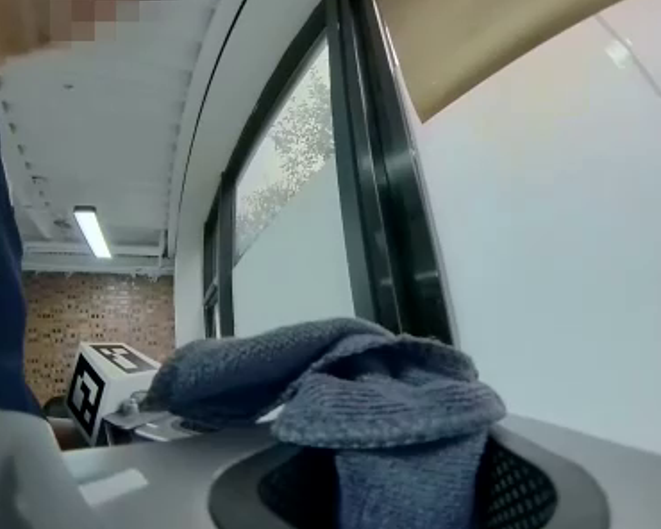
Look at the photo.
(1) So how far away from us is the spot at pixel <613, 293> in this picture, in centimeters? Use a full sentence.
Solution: Along the camera's viewing axis, the spot at pixel <613, 293> is 20.8 cm out.
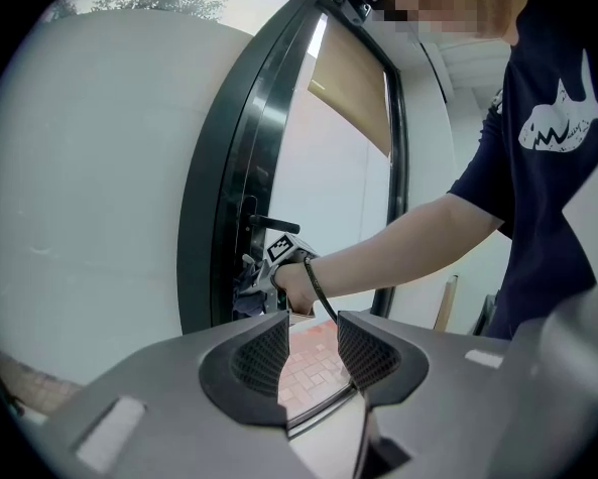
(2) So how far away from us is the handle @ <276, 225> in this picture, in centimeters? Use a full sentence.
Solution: Along the camera's viewing axis, the handle @ <276, 225> is 32.5 cm out.
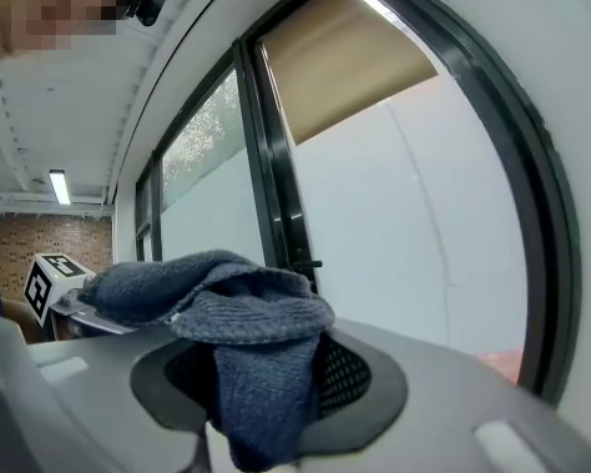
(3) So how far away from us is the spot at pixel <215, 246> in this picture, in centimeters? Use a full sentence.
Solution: Along the camera's viewing axis, the spot at pixel <215, 246> is 108.7 cm out.
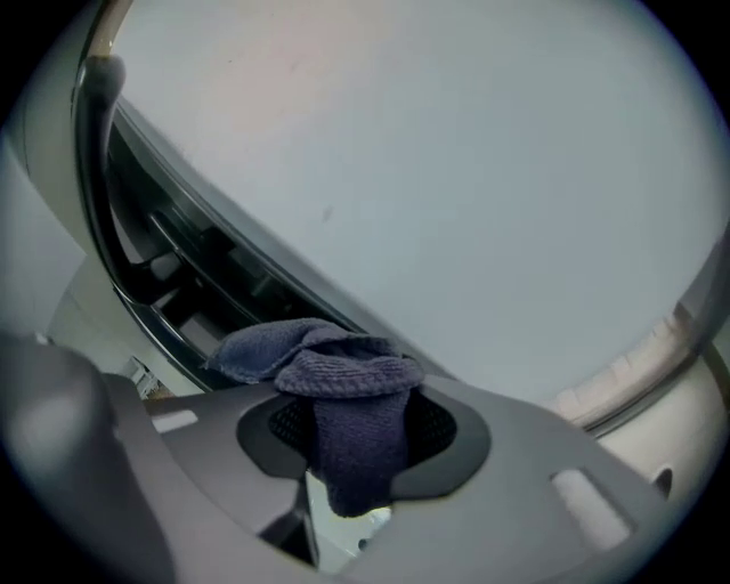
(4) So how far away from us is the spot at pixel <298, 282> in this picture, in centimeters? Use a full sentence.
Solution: Along the camera's viewing axis, the spot at pixel <298, 282> is 9.1 cm out.
